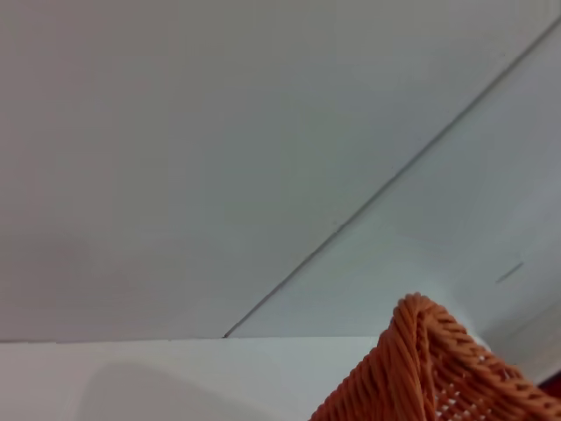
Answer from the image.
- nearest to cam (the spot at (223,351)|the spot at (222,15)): spot at (222,15)
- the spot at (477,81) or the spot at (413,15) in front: spot at (413,15)
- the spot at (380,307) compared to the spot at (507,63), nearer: spot at (507,63)
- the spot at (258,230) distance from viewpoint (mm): 338
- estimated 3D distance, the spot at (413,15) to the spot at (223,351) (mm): 292
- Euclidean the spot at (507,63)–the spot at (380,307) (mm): 313
